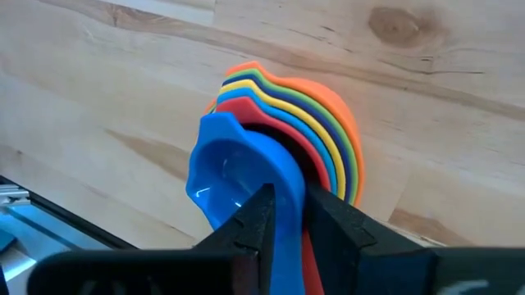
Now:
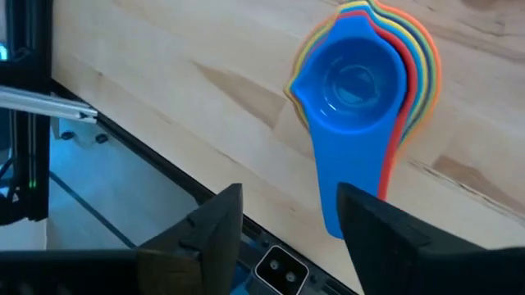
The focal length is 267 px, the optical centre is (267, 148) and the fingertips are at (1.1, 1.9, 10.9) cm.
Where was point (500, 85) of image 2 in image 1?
[442, 128]
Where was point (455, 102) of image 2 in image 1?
[400, 151]
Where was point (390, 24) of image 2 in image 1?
[278, 106]
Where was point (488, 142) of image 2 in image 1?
[442, 191]
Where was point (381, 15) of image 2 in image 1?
[269, 95]
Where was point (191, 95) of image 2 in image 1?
[117, 166]
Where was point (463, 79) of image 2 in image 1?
[401, 126]
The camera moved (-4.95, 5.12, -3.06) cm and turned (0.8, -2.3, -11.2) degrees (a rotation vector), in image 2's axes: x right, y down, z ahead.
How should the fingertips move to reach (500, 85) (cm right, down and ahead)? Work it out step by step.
In image 1: (442, 128)
Lens distortion: small
Corrected for the turn = (442, 128) rotated by (-0.8, 2.3, 11.2) degrees = (458, 168)
Parallax in y = 168 - 85 = 83 px
Pixels from centre = 168 - 148 = 20 px
Depth = (focal length * move down - pixels from centre * move ahead) / parallax = (267 * 5.12 - 20 * (-3.06)) / 83 = (1367.04 - (-61.2)) / 83 = 1428.24 / 83 = 17.2 cm
Right of the camera: about 15.2 cm
Down from the camera: about -4.1 cm
Offset = (right, down, depth) - fingertips = (15.2, -4.1, 17.2) - (1.1, 1.9, 10.9) = (14.1, -6.0, 6.3) cm
Between the fingers? no
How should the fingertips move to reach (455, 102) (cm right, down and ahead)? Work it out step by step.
In image 1: (400, 151)
Lens distortion: small
Corrected for the turn = (400, 151) rotated by (-0.8, 2.3, 11.2) degrees = (410, 182)
Parallax in y = 182 - 102 = 80 px
Pixels from centre = 182 - 148 = 34 px
Depth = (focal length * move down - pixels from centre * move ahead) / parallax = (267 * 5.12 - 34 * (-3.06)) / 80 = (1367.04 - (-104.04)) / 80 = 1471.08 / 80 = 18.4 cm
Right of the camera = (x - centre x) * depth / focal length = (455 - 267) * 18.4 / 267 = 13.0 cm
Down from the camera = (y - centre y) * depth / focal length = (102 - 148) * 18.4 / 267 = -3.2 cm
Offset = (right, down, depth) - fingertips = (13.0, -3.2, 18.4) - (1.1, 1.9, 10.9) = (11.9, -5.1, 7.5) cm
Between the fingers? no
